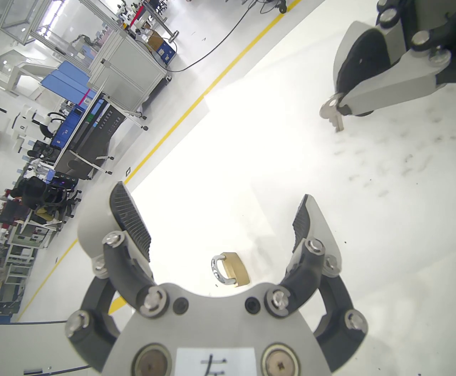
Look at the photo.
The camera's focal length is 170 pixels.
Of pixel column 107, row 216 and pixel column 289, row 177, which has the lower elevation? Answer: pixel column 289, row 177
